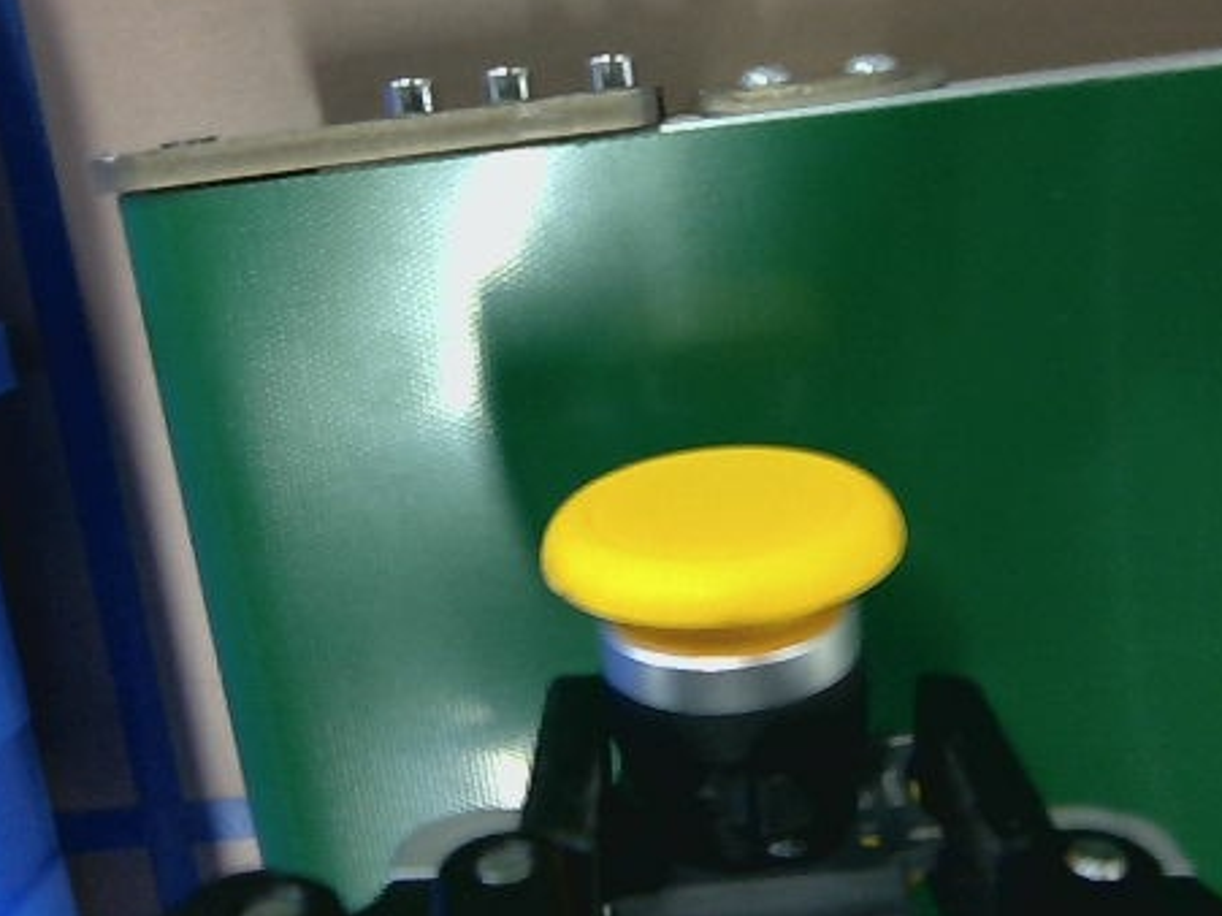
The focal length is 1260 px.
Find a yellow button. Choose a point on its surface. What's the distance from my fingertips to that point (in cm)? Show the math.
Where the fingertips would meet: at (782, 748), depth ≈ 16.0 cm
Yellow button: at (741, 543), depth ≈ 13.8 cm
Ahead = object depth − fingertip depth = 13.8 − 16.0 = -2.2 cm
Right of the fingertips ≈ -0.6 cm
Down from the fingertips ≈ -3.0 cm
Straight-line distance = √(ahead² + right² + down²) = √((-2.2)² + (-0.6)² + (-3.0)²) = 3.8 cm
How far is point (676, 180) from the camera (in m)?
0.173
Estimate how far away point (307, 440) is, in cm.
18.2
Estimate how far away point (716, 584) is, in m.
0.133
